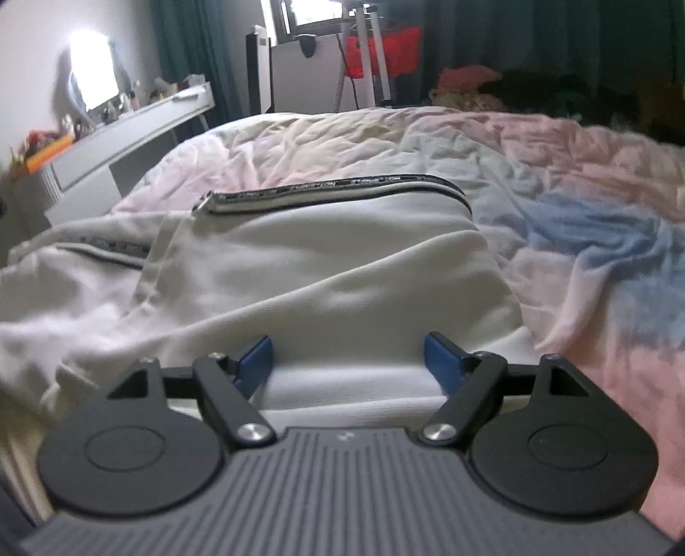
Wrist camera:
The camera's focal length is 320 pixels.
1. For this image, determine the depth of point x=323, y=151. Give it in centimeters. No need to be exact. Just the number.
47
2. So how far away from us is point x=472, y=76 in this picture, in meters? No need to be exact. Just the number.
1.12
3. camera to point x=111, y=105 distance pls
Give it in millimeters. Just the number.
1184
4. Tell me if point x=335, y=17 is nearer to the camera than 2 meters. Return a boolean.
true
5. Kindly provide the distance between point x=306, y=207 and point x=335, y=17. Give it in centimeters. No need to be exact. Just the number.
175
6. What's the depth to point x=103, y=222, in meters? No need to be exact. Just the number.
0.31
